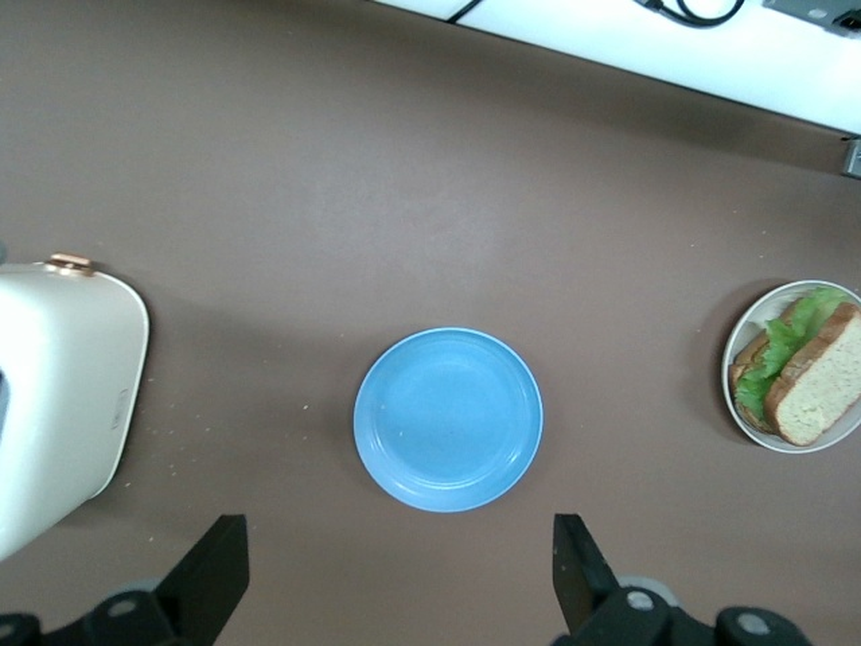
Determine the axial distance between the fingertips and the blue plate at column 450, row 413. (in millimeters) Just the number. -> 393
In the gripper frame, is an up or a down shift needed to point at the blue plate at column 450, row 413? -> down
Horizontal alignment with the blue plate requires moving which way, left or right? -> right
